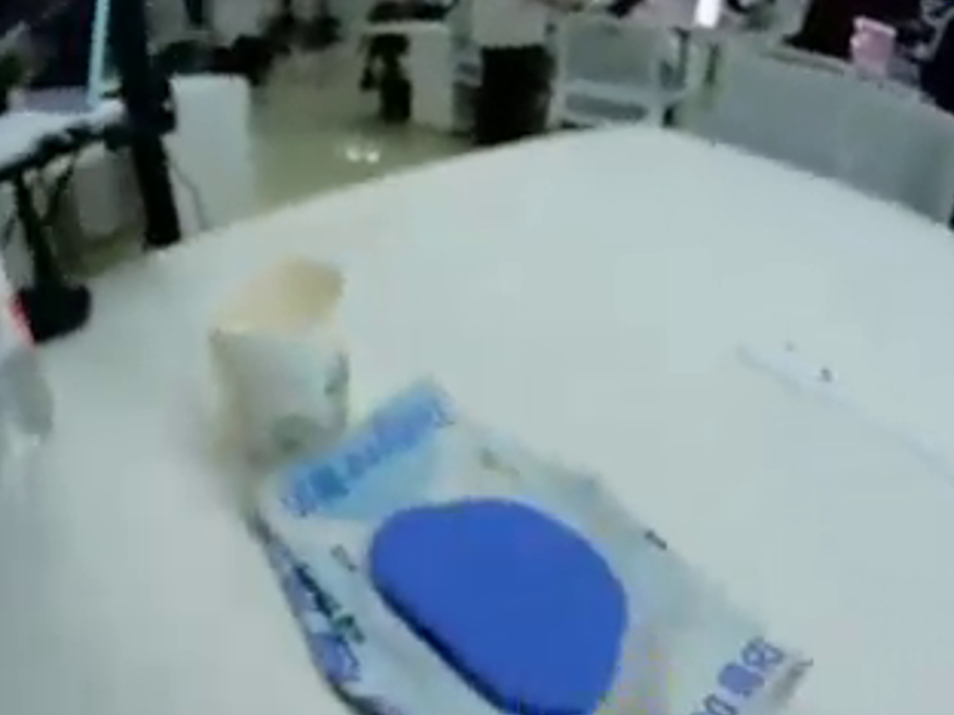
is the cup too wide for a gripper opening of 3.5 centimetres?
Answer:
yes
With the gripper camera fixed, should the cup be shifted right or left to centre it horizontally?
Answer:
right
